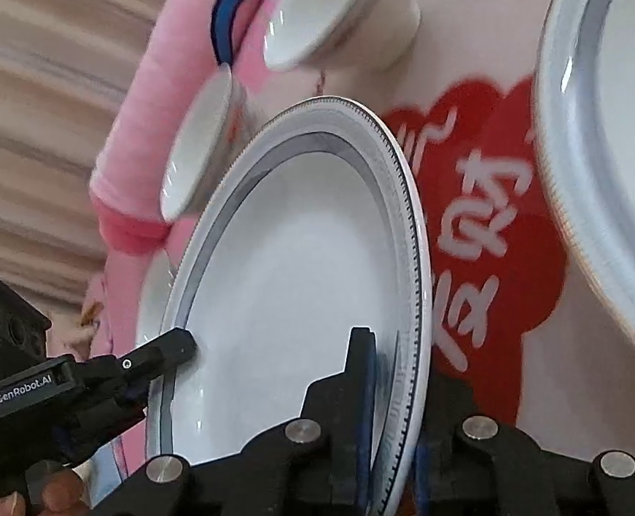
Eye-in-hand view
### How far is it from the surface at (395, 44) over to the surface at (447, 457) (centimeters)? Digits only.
23.1

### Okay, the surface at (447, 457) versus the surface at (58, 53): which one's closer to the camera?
surface at (447, 457)

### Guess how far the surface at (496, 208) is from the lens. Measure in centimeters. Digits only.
16.9

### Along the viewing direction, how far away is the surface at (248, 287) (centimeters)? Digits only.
20.5

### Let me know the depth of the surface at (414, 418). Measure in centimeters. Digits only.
8.4

